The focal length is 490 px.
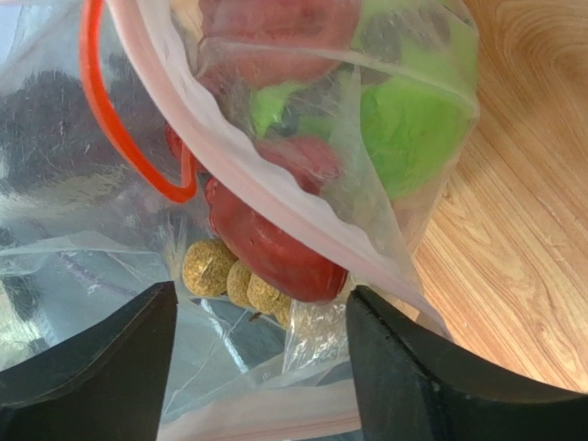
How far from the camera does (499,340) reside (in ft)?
0.96

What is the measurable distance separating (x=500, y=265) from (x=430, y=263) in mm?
42

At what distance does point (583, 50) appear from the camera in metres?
0.24

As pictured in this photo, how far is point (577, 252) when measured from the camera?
26.0 centimetres

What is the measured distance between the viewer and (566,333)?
269 mm

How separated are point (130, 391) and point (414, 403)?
0.193 ft

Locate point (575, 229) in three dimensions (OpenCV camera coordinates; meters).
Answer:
(0.144, 0.005, 0.258)

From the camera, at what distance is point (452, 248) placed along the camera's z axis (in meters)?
0.30

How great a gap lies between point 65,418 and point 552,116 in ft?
0.86

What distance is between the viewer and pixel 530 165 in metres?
0.27

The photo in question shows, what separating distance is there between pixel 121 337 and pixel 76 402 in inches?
0.98

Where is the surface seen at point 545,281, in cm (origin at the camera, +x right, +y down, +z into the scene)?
(13.6, 3.3, 27.1)

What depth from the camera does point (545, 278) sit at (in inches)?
10.66

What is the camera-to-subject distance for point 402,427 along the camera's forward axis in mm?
88

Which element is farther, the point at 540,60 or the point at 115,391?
the point at 540,60

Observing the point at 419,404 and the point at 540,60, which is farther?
the point at 540,60

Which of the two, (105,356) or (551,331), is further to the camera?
(551,331)
